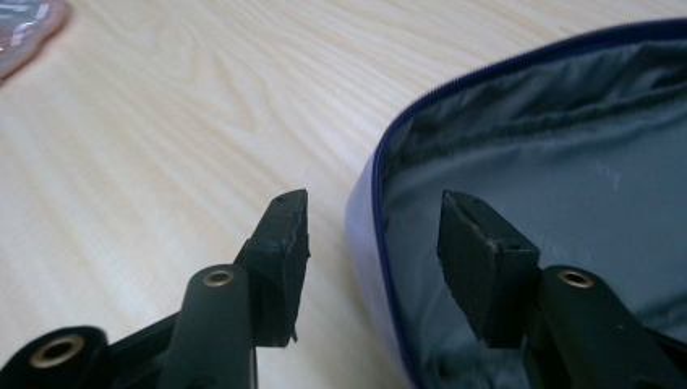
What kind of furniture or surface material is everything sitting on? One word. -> Wood
Out of the spot at pixel column 530, row 31 and the spot at pixel column 227, row 227, which one is the farther away? -> the spot at pixel column 530, row 31
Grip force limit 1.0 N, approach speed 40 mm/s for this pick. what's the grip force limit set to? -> The grip force limit is 1.0 N.
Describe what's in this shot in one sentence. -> Two black gripper fingers are positioned either side of the edge of an open zippered pouch with a grey lining, on a light wood-grain surface, with a pinkish translucent object partly visible in the top left corner.
